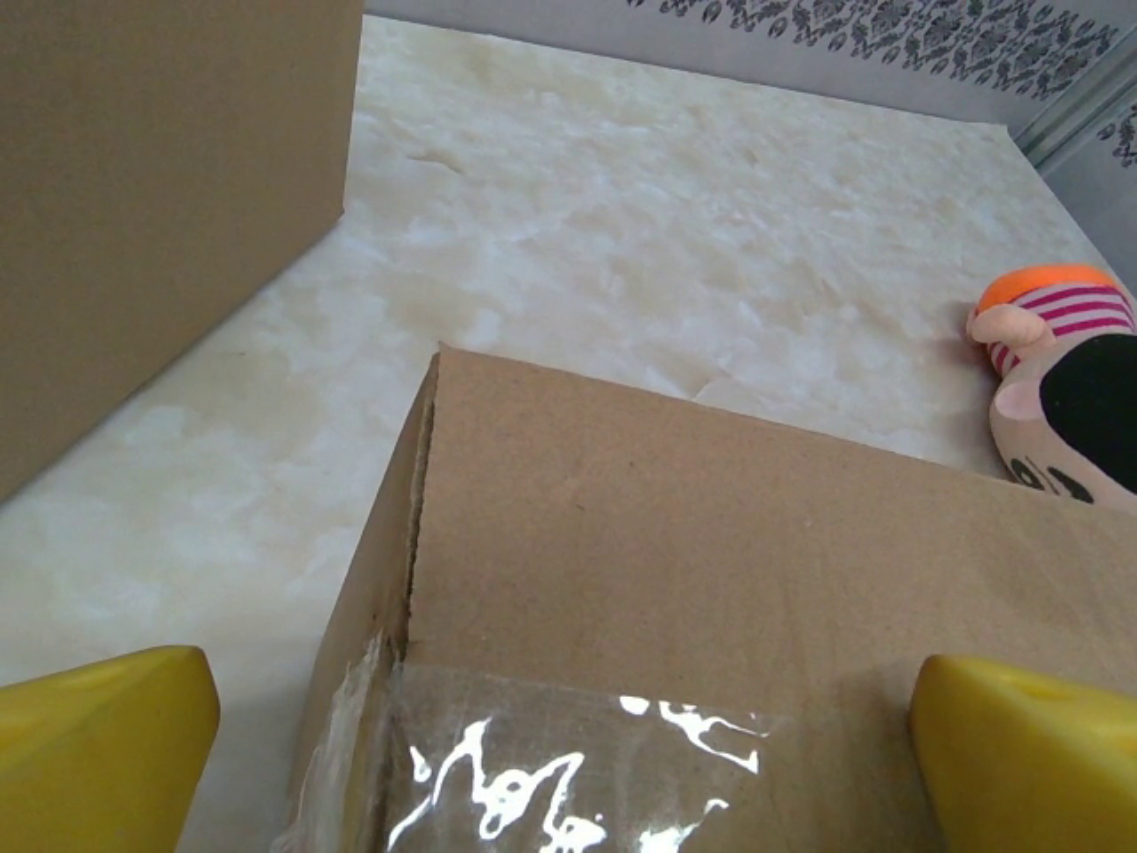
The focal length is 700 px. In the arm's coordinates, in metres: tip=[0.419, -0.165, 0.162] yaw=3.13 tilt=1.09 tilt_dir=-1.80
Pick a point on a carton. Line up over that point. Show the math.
Carton: pixel (711, 516)
Going straight down, the gripper lands at: (562, 687)
Offset right in the picture ≈ 0.015 m
Offset up in the picture ≈ 0.021 m
Picture right, in the arm's axes = (cos(yaw), sin(yaw)) = (cos(3.13), sin(3.13)) = (-1.000, 0.012)
Picture up, in the arm's axes = (-sin(yaw), cos(yaw)) = (-0.012, -1.000)
Move = offset right * picture right + offset up * picture up = 0.015 * (-1.000, 0.012) + 0.021 * (-0.012, -1.000) = (-0.015, -0.021) m
Goal = tip + move = (0.419, -0.165) + (-0.015, -0.021) = (0.404, -0.186) m
Length of the move = sqrt((-0.015)^2 + (-0.021)^2) = 0.026 m
Already lined up (within 0.02 m)? 0.026 >= 0.02, so no
